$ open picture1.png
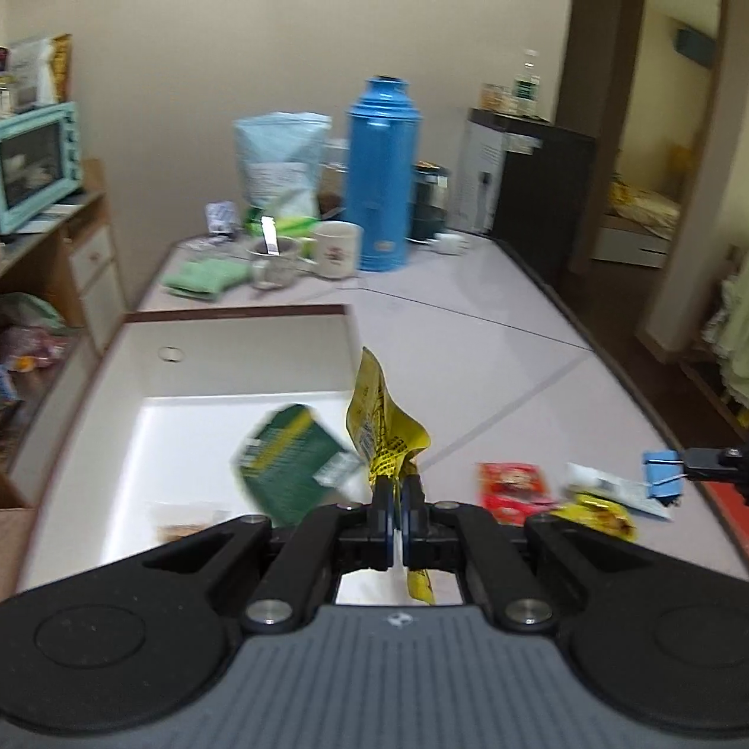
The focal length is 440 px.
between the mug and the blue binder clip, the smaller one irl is the blue binder clip.
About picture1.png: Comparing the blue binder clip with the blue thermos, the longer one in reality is the blue thermos.
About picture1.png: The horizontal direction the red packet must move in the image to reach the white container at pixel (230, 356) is left.
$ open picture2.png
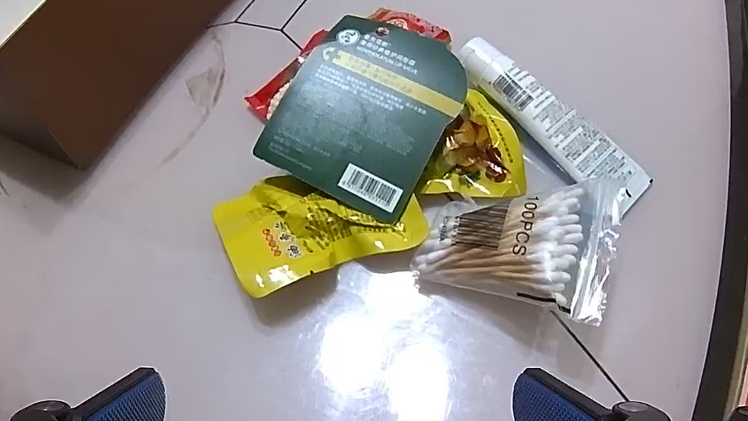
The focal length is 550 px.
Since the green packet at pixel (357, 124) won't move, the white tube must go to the left in the image to meet it.
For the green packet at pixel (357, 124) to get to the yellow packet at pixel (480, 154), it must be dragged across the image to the right.
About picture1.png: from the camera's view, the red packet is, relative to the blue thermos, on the right.
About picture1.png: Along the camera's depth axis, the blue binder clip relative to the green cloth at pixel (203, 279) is closer.
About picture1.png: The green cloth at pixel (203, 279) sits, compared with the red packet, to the left in the photo.
